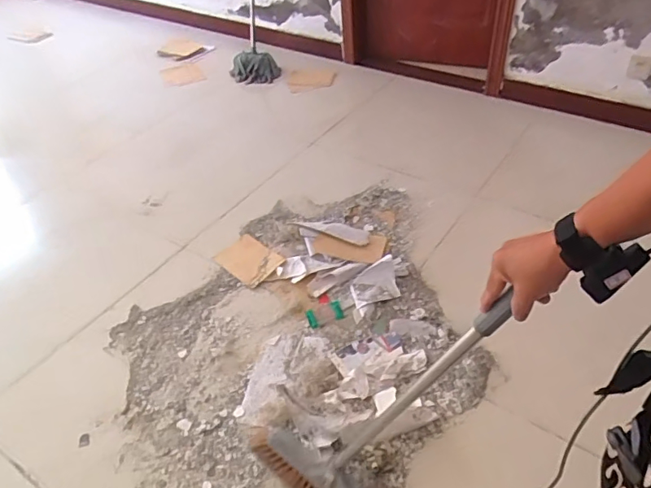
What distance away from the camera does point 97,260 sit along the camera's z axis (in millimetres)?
1959

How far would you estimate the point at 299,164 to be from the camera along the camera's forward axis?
219.0cm

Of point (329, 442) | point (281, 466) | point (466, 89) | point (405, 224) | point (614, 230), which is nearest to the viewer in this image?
point (614, 230)

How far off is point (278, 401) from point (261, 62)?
1.946 metres

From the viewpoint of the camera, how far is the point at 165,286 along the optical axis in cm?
173.4

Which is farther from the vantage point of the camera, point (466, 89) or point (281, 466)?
point (466, 89)

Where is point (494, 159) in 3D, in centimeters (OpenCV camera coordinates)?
(73.7, -37.1, 214.8)

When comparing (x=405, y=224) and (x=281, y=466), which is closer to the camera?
(x=281, y=466)

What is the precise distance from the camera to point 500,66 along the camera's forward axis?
99.99 inches

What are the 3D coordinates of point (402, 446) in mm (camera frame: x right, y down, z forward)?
(197, 517, 1263)

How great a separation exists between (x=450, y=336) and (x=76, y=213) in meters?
1.552

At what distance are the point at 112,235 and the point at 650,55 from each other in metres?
2.288

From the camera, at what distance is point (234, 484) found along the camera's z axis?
4.130 feet

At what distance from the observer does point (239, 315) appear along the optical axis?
5.347ft

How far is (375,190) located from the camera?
2026mm

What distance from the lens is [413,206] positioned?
1.961 metres

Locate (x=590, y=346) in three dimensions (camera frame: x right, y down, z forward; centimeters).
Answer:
(72.3, 28.0, 133.0)

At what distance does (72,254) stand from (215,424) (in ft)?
3.315

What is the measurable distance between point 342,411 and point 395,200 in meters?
0.926

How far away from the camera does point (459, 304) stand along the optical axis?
1.591 metres

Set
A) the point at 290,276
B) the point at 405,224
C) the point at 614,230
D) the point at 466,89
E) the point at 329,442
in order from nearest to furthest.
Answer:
the point at 614,230
the point at 329,442
the point at 290,276
the point at 405,224
the point at 466,89

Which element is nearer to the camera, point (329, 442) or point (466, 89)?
point (329, 442)

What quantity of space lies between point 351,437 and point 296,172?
3.988 ft
